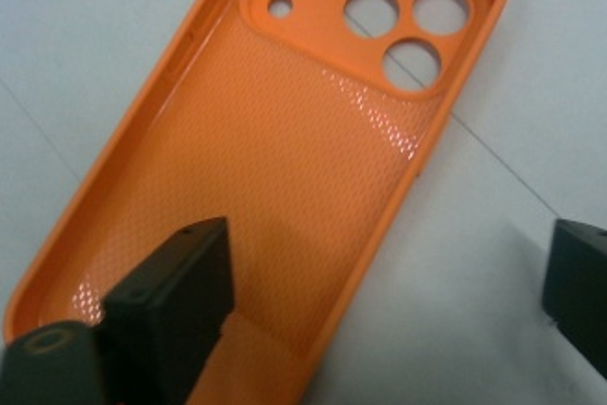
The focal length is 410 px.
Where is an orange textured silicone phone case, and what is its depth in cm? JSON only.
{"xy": [264, 173], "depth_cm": 11.1}
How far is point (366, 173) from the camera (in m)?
0.110
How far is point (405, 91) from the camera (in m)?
0.114
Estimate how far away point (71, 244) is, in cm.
10.5
